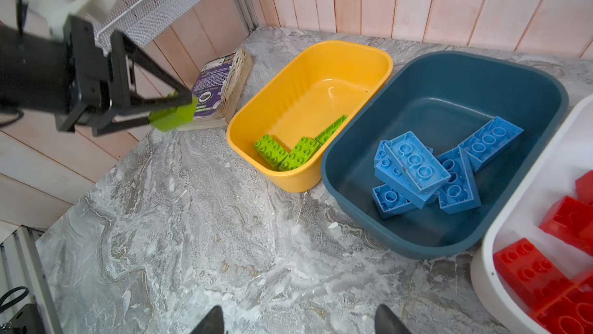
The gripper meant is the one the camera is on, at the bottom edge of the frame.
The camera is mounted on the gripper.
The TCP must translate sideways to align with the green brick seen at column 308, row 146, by 18 mm right.
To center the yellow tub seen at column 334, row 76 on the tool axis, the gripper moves 71 mm right and 83 mm up.
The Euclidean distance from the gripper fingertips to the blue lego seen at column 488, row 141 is 302 mm.
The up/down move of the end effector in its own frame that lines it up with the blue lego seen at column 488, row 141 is 21 mm up.
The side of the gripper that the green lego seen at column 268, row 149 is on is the left.
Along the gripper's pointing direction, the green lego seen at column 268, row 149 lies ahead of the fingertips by 276 mm.
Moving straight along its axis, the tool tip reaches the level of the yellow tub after 385 mm.
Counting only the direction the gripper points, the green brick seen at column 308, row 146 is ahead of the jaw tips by 259 mm.
